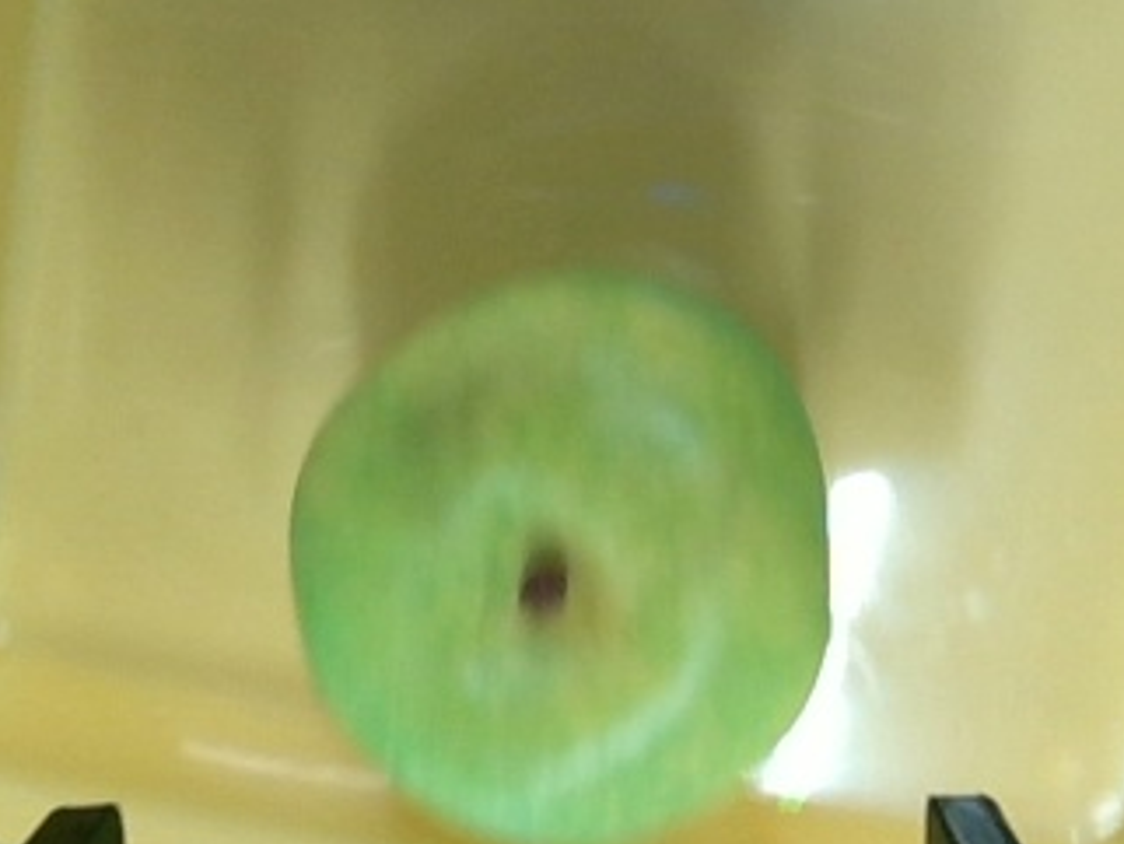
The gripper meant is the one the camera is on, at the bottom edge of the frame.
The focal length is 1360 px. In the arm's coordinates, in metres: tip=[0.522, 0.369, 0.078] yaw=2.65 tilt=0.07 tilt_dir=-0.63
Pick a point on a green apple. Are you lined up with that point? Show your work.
Green apple: at (565, 562)
Going straight down, the gripper lands at: (538, 785)
Gap right in the picture ≈ 0.004 m
Gap up in the picture ≈ 0.029 m
Picture right, in the arm's axes = (cos(yaw), sin(yaw)) = (cos(2.65), sin(2.65)) = (-0.882, 0.472)
Picture up, in the arm's axes = (-sin(yaw), cos(yaw)) = (-0.472, -0.882)
Move = gap right × picture right + gap up × picture up = 0.004 × (-0.882, 0.472) + 0.029 × (-0.472, -0.882) = (-0.017, -0.024) m
Target = tip + move = (0.522, 0.369) + (-0.017, -0.024) = (0.505, 0.345) m
Distance to move = √((-0.017)² + (-0.024)²) = 0.029 m
Lined up (within 0.02 m)? 0.029 ≥ 0.02, so no
